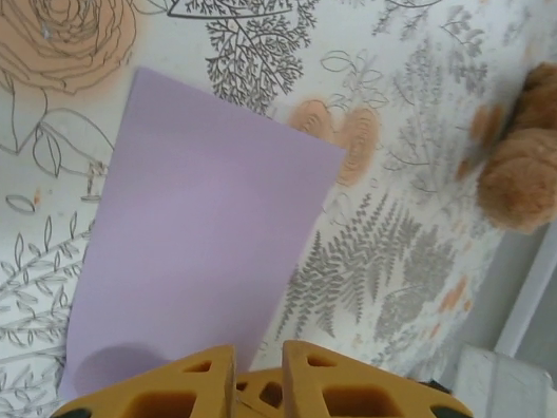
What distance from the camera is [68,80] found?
9.6cm

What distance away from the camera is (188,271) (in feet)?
0.491

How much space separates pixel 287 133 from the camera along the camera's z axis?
0.538 ft

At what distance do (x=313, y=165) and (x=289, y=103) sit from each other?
0.035 metres

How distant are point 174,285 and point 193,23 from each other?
0.087m

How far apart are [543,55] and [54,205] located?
0.456 m

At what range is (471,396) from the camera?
114mm

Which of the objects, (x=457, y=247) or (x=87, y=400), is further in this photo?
(x=457, y=247)

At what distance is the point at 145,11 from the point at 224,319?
0.122 meters

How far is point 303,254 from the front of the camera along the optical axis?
0.675 ft

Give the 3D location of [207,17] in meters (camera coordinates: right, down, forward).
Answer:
(-0.021, -0.055, 0.119)

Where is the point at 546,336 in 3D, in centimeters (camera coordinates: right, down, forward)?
(40.9, 19.4, 65.7)

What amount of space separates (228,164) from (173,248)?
0.115ft

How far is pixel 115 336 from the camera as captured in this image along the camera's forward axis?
0.134 meters

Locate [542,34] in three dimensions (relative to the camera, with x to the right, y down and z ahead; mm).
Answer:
(233, -154, 379)

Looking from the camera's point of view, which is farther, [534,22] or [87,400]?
[534,22]

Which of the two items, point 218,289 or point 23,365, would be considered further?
point 218,289

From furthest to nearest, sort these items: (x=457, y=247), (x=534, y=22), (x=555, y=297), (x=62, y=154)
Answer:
1. (x=555, y=297)
2. (x=457, y=247)
3. (x=534, y=22)
4. (x=62, y=154)

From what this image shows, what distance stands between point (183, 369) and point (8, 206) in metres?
0.059

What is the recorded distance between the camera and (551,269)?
65.4cm

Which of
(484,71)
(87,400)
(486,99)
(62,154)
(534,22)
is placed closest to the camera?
(87,400)

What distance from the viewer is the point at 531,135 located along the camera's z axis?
0.331 meters

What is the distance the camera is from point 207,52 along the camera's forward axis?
12.3 cm
